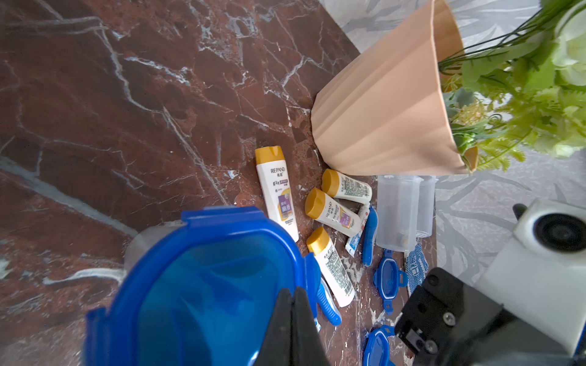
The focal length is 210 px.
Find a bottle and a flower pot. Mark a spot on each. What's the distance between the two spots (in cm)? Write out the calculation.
Bottle: at (271, 166), depth ≈ 25.4 cm
Flower pot: at (379, 117), depth ≈ 23.6 cm
Offset in the image plane ≈ 13.6 cm
Depth offset = 25.4 − 23.6 = 1.8 cm
Distance = √(offset in the image plane² + depth offset²) = √(13.6² + 1.8²) = 13.7 cm
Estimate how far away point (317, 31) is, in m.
0.384
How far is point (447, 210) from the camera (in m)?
0.757
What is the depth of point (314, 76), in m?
0.363
